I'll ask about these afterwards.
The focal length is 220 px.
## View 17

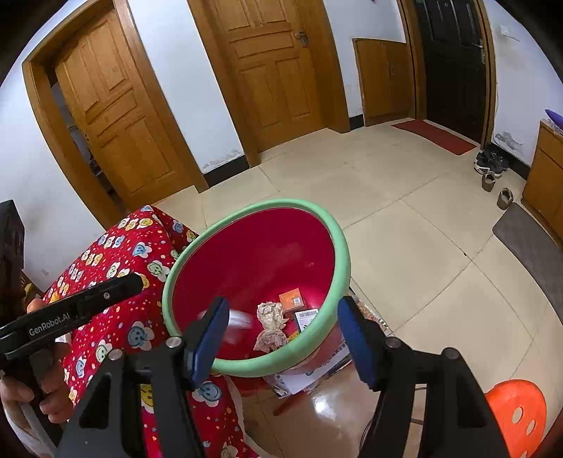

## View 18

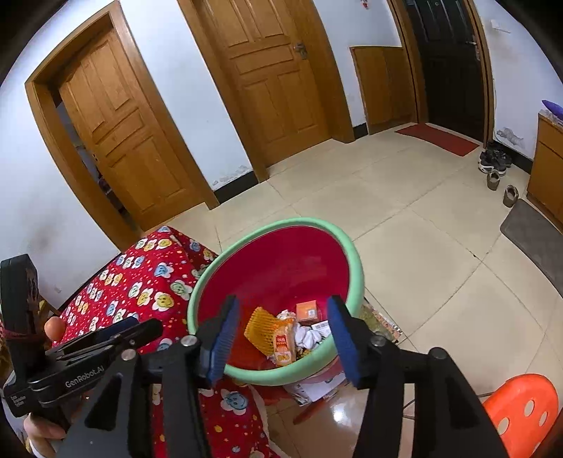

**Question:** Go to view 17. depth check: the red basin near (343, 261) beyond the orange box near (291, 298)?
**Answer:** no

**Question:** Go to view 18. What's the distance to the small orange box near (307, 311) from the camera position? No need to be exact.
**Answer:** about 0.4 metres

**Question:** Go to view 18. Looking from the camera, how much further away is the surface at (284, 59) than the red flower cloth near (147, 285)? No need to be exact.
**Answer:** about 1.0 metres

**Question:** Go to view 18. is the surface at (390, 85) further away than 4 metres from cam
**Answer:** no

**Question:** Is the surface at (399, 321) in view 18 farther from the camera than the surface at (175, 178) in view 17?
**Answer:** no

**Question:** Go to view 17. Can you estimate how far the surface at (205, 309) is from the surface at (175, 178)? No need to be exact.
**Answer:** about 1.6 metres

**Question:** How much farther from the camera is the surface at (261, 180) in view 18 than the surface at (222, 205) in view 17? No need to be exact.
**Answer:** 0.3 metres

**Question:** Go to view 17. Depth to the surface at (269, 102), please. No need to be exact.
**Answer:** about 1.5 metres

